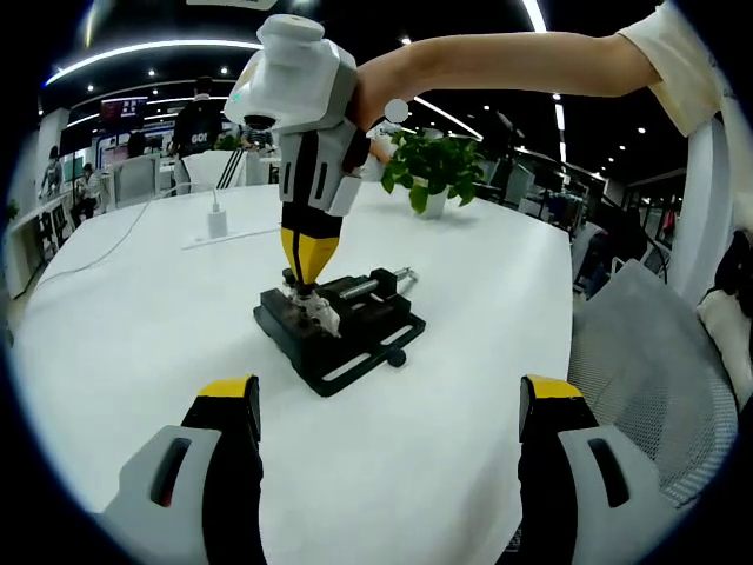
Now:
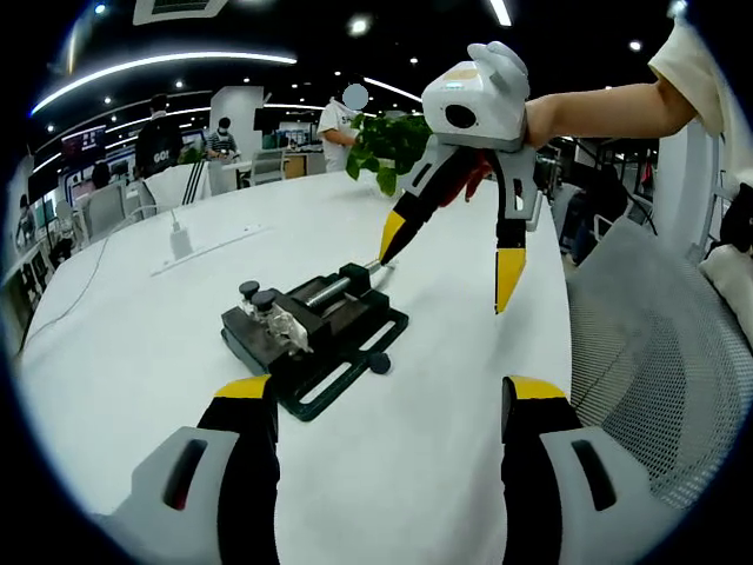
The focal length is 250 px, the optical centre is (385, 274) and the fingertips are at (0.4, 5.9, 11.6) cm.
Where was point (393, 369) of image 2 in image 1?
[407, 365]
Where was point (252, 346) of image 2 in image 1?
[288, 323]
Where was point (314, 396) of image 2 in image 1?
[335, 376]
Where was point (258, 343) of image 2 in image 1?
[294, 321]
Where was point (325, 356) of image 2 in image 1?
[349, 343]
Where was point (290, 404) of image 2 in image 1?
[312, 380]
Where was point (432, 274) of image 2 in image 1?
[450, 289]
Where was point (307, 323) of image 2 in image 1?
[340, 311]
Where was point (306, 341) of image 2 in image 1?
[337, 327]
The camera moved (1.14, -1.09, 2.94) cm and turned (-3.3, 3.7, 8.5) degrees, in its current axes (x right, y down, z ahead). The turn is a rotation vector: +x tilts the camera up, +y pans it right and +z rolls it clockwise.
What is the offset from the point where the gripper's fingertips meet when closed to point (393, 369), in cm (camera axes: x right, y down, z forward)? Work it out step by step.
Same point in image 1: (407, 365)
Lens distortion: small
Corrected for the turn = (407, 365) rotated by (3.3, -3.7, -8.5) degrees = (402, 346)
Disparity in y = 346 − 369 = -23 px
Pixels from centre = 346 − 274 = 72 px
Depth = (focal length × move down − pixels from centre × move ahead) ÷ disparity = (250 × (-1.09) − 72 × 2.94) ÷ (-23) = (-272.5 − 211.68) ÷ (-23) = -484.18 ÷ (-23) = 21.1 cm
Right of the camera ≈ 0.6 cm
Down from the camera ≈ 8.4 cm
Offset = (right, down, depth) − fingertips = (0.6, 8.4, 21.1) − (0.4, 5.9, 11.6) = (0.2, 2.5, 9.5) cm
If I closed now, would that point be between the fingertips? no
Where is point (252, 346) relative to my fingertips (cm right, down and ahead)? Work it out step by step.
Same point in image 1: (288, 323)
Lens distortion: too large to triangulate
Depth by eye ≈ 15.5 cm
Right of the camera ≈ -9.6 cm
Down from the camera ≈ 5.2 cm
Offset = (right, down, depth) − fingertips = (-9.6, 5.2, 15.5) − (0.4, 5.9, 11.6) = (-10.0, -0.7, 3.9) cm
If I closed now, would that point be between the fingertips? no
